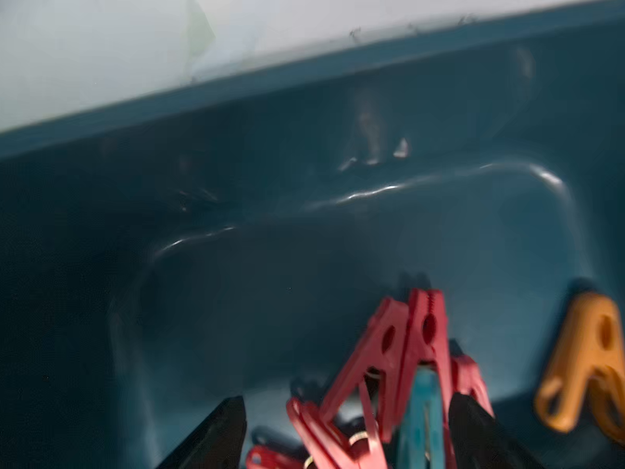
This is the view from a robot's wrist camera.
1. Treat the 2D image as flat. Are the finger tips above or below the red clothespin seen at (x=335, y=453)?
above
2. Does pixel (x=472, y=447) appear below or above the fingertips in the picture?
below
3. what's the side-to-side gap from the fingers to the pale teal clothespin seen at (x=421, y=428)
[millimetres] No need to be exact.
30 right
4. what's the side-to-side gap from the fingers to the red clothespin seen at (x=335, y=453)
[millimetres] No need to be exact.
5 left
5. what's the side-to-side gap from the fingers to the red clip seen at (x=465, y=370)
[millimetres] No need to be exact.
51 right
